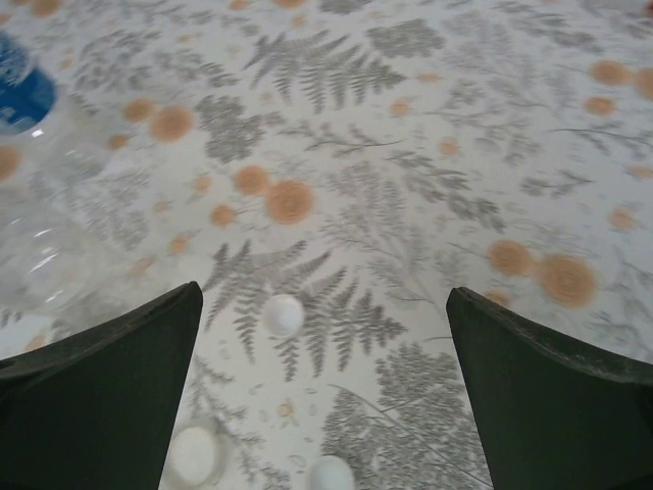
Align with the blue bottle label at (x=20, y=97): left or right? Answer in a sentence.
That's left.

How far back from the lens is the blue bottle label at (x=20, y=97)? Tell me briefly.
Depth: 28.0 cm.

